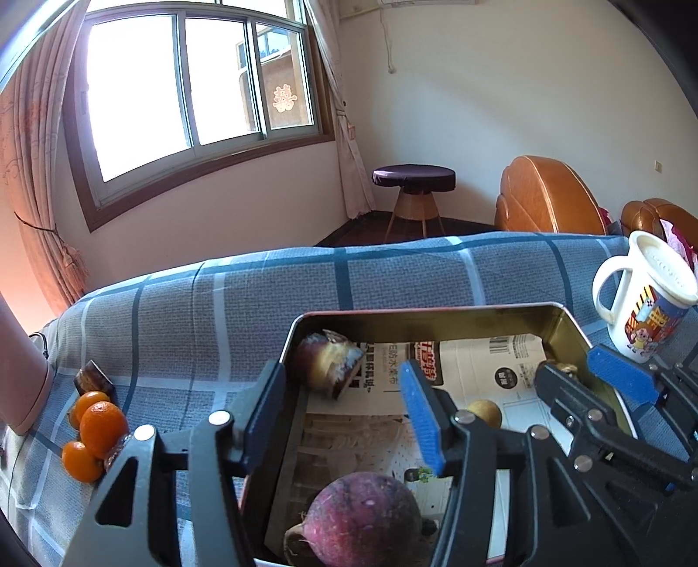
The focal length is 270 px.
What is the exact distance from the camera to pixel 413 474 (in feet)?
0.40

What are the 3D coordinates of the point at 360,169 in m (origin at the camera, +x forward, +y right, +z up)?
(2.046, 0.165, 1.077)

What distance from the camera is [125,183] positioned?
0.75 m

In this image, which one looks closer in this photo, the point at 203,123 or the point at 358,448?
the point at 358,448

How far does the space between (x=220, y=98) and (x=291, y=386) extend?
5.236 ft

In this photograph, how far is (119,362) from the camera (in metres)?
0.20

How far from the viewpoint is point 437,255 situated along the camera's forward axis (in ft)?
0.68

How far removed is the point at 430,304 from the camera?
19.5cm

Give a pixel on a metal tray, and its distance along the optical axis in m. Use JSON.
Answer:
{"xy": [428, 315], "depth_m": 0.169}

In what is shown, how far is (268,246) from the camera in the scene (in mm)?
1553

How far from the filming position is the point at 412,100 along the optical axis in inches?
66.93

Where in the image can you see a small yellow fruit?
(484, 412)

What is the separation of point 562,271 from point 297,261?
0.810ft

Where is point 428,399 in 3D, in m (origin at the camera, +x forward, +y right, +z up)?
(0.084, 0.030, -0.035)

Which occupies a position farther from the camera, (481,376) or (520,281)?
(520,281)

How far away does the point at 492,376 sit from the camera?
165mm

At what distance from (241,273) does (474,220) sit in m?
2.36

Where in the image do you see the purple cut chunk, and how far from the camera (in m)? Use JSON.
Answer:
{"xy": [327, 364], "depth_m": 0.154}

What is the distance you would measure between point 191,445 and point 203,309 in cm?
16.7

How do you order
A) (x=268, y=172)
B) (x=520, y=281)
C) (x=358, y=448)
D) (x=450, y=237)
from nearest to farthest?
(x=358, y=448) → (x=520, y=281) → (x=450, y=237) → (x=268, y=172)

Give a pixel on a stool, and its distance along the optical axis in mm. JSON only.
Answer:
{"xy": [412, 192], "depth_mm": 1699}

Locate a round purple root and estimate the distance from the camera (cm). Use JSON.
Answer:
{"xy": [367, 519], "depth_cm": 7.1}
